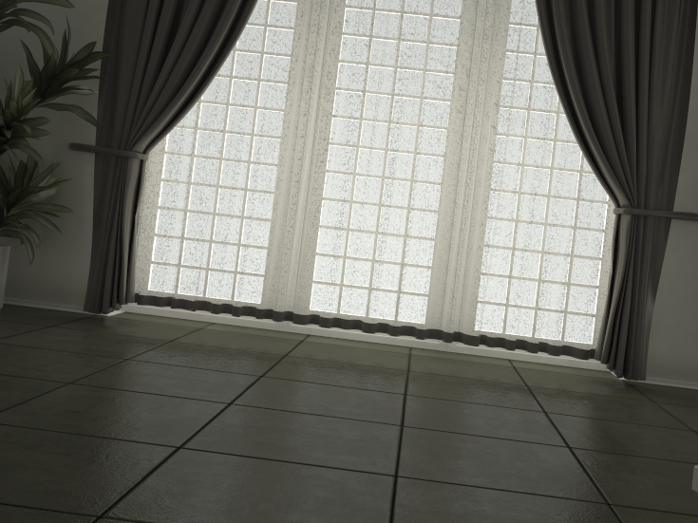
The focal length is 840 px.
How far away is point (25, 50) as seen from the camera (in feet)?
15.1

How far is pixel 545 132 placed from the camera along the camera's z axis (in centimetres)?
460

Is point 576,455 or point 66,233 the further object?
point 66,233

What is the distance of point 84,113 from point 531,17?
257 centimetres

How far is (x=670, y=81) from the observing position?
14.4ft

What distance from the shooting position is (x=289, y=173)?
510 cm

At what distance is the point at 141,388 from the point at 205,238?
180cm

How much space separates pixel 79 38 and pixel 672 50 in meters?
3.37

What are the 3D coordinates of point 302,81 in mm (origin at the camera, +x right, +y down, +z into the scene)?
(-268, -1039, 4787)

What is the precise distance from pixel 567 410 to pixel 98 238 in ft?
8.92

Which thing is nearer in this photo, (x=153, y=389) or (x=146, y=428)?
(x=146, y=428)

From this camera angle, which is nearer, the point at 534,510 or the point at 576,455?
the point at 534,510

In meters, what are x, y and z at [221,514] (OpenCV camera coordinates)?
(-0.28, 0.56, 1.93)

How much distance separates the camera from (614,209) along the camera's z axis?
4.43m

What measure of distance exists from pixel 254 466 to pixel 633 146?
2956 mm

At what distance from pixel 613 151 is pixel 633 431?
5.42 feet

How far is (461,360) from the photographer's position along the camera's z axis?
4.75 meters

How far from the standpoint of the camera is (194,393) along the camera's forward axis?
10.3ft

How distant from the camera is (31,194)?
4.71 meters

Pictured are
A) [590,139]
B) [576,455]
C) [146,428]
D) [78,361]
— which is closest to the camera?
[146,428]

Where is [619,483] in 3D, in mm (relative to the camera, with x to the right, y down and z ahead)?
(815, 667, 2538)

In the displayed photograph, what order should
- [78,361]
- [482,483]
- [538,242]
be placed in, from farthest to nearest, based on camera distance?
1. [538,242]
2. [78,361]
3. [482,483]

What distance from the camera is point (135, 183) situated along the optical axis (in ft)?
15.2
